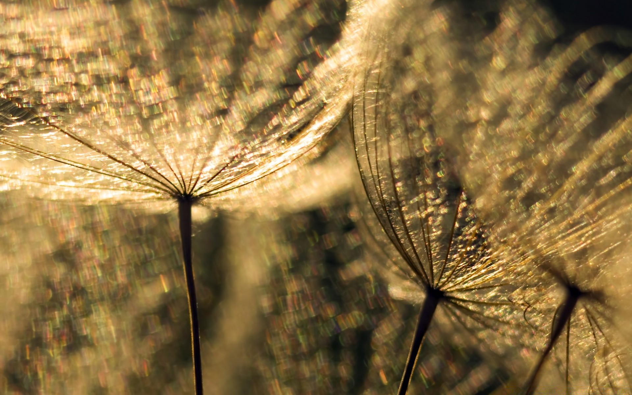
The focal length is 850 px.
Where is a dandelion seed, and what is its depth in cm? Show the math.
Position in the image: (423, 206)
Edge pixels: (367, 57), (473, 332)
Apparent size = sqrt((473 - 367)**2 + (332 - 57)**2) = 295 px
True size ~ 1.5 cm
Depth = focal length * true size / apparent size = 850 * 1.5 / 295 = 4.3 cm
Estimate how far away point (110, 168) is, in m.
0.045
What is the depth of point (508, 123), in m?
0.043
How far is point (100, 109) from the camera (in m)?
0.045
